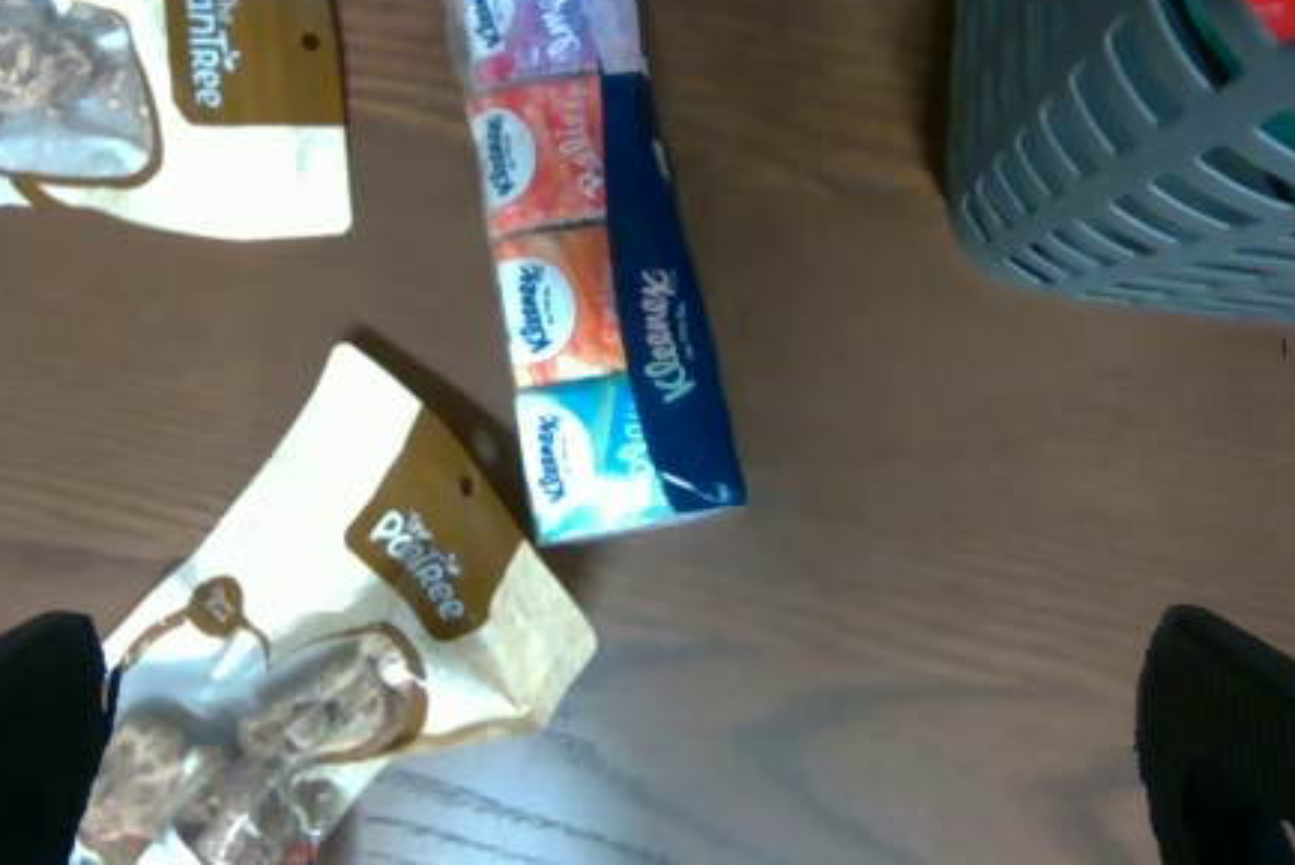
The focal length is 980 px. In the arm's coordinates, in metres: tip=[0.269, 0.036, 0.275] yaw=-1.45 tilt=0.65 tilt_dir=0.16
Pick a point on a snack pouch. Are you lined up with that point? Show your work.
Snack pouch: pixel (348, 656)
Spot straight below the gripper: (585, 556)
Gap right in the image ≈ -0.084 m
Gap up in the image ≈ -0.035 m
Image right, in the arm's axes = (cos(yaw), sin(yaw)) = (cos(-1.45), sin(-1.45)) = (0.121, -0.993)
Image up, in the arm's axes = (-sin(yaw), cos(yaw)) = (0.993, 0.121)
Move = gap right × image right + gap up × image up = -0.084 × (0.121, -0.993) + (-0.035) × (0.993, 0.121) = (-0.045, 0.079) m
Target = tip + move = (0.269, 0.036) + (-0.045, 0.079) = (0.224, 0.115) m
Distance to move = √((-0.045)² + 0.079²) = 0.091 m
Lined up (within 0.02 m)? 0.091 ≥ 0.02, so no
